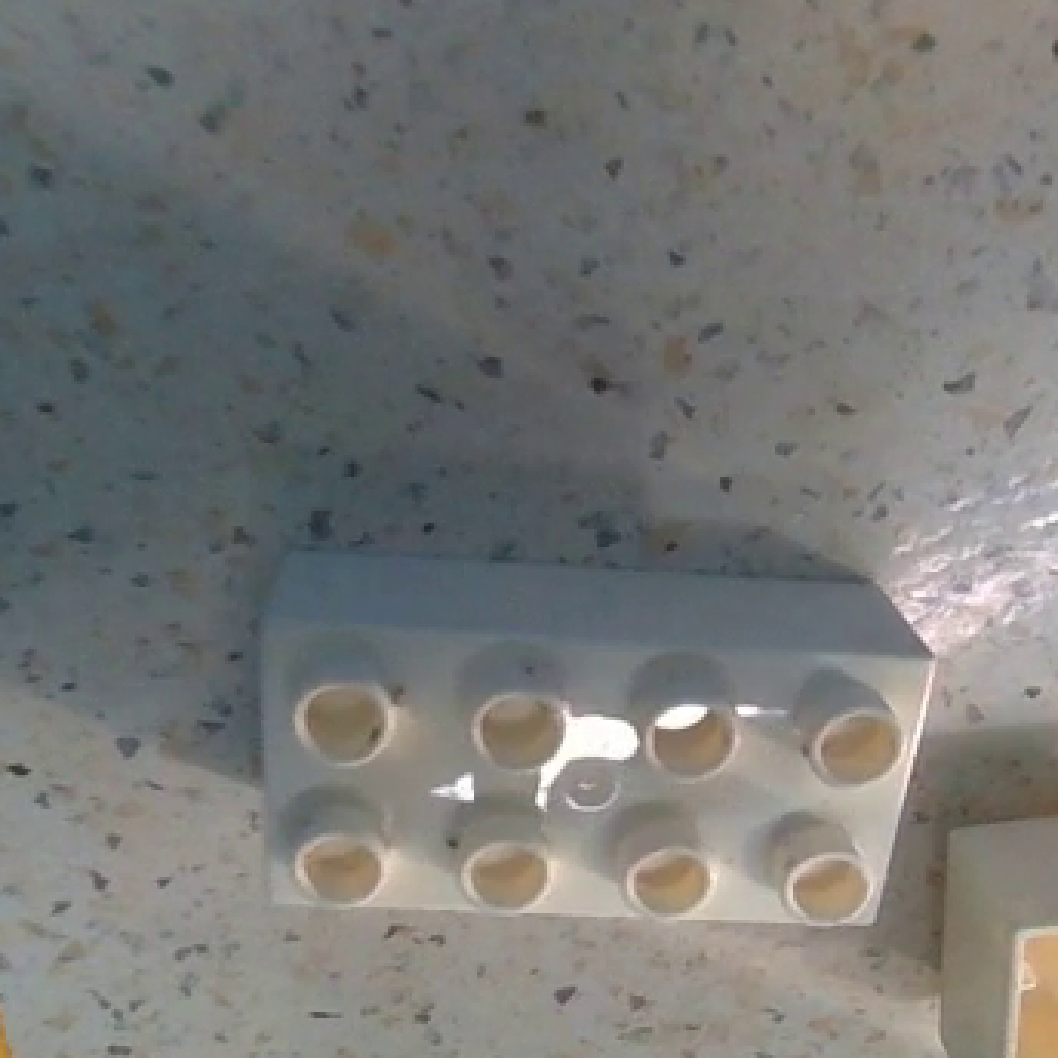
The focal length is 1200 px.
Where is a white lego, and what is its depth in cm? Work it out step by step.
Position in the image: (496, 733)
Edge pixels: (266, 727), (914, 751)
Apparent span = √((914 - 266)² + (751 - 727)²) = 648 px
True span ≈ 6.1 cm
Distance from the camera = focal length × true span / apparent span = 1200 × 6.1 / 648 = 11.3 cm
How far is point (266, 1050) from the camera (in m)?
0.153
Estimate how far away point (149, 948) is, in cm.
14.6
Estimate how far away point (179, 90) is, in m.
0.108
